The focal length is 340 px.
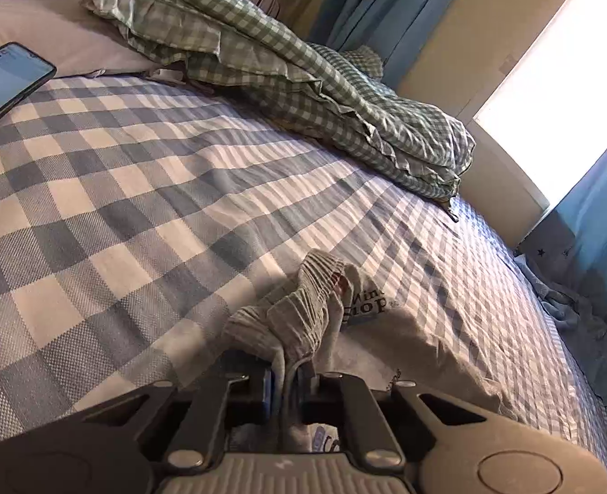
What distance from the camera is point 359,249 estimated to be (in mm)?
358

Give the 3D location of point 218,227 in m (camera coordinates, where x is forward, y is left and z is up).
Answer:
(0.236, 0.061, 0.014)

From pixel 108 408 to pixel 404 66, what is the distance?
4.635 ft

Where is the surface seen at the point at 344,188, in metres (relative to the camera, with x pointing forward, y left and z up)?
(0.462, -0.058, 0.082)

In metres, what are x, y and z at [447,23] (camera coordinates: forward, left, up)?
(1.048, -0.591, 0.915)

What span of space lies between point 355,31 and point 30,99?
3.915 feet

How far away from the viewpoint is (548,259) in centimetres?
119.6

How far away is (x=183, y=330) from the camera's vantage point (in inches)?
6.19

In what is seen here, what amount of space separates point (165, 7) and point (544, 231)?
4.734ft

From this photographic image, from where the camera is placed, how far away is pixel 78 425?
0.186 ft

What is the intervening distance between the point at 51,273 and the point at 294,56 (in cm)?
45.9

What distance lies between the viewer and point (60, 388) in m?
0.098

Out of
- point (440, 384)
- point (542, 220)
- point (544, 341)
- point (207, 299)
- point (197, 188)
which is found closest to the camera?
point (207, 299)

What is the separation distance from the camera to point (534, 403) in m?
0.368

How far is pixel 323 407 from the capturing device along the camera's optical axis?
89 mm

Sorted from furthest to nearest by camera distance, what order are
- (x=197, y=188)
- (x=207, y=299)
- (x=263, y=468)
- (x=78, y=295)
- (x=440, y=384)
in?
(x=197, y=188) → (x=440, y=384) → (x=207, y=299) → (x=78, y=295) → (x=263, y=468)

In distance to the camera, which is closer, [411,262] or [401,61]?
[411,262]

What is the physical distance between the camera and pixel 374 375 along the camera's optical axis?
0.636 feet

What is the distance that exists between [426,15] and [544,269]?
1149mm

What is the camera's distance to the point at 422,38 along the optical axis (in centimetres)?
108.8

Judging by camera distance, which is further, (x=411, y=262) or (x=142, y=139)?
(x=411, y=262)

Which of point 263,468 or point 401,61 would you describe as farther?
point 401,61

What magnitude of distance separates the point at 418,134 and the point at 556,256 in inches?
40.66
